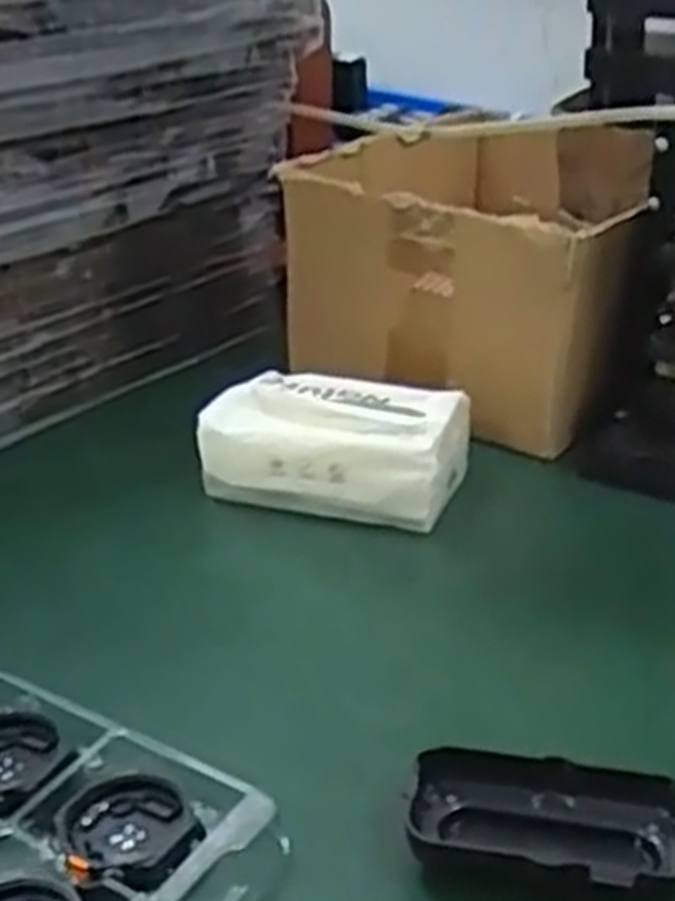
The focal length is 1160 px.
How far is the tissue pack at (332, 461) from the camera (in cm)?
68.3
